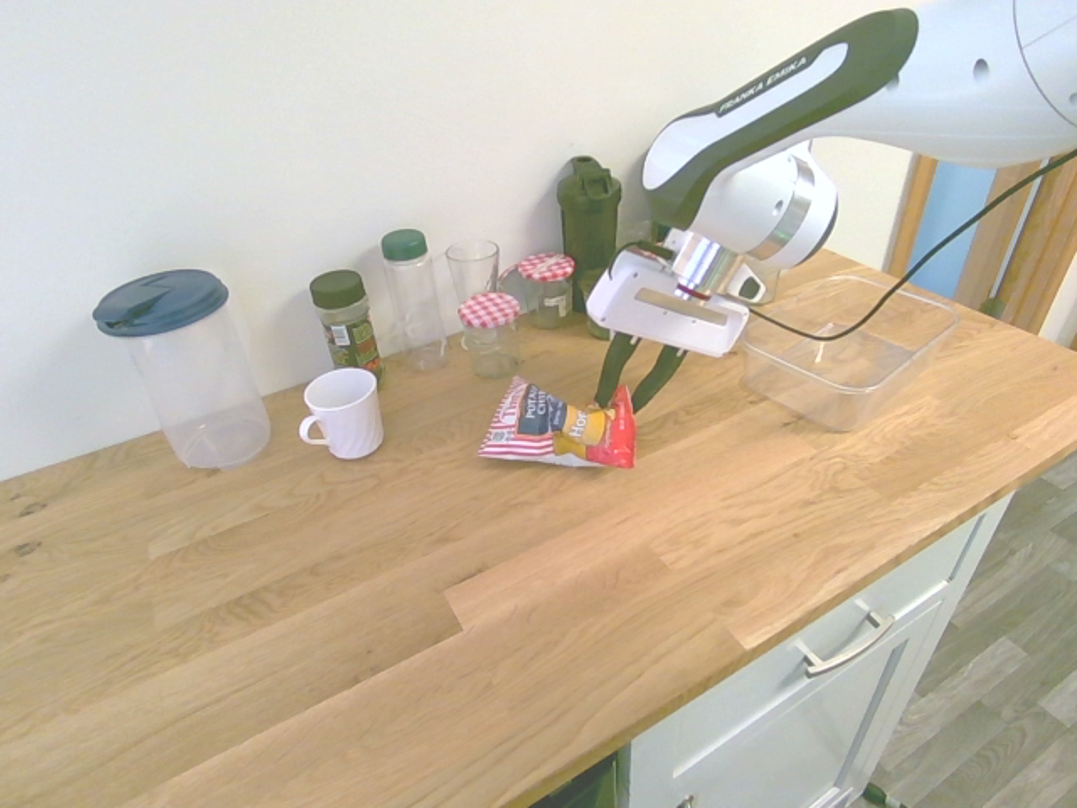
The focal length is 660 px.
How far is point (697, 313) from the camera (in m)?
0.740
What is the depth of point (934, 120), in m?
0.399
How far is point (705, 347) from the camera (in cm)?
77.1
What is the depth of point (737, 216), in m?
0.561
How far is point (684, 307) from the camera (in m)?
0.727
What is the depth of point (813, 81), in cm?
43.4
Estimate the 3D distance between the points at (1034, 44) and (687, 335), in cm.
42.4
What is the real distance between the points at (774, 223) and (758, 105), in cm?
11.7
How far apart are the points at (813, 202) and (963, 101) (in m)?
0.184
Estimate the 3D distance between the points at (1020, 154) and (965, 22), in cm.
8.3
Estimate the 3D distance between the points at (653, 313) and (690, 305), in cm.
4.8
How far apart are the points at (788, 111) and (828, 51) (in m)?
0.041
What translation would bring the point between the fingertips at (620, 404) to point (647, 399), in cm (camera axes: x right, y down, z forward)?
3.2, -0.6, -0.2
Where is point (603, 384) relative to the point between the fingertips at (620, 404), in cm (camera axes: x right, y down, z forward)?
-2.3, -2.3, -2.8
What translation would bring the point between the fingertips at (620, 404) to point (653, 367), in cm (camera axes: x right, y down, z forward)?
4.0, -4.4, -0.4
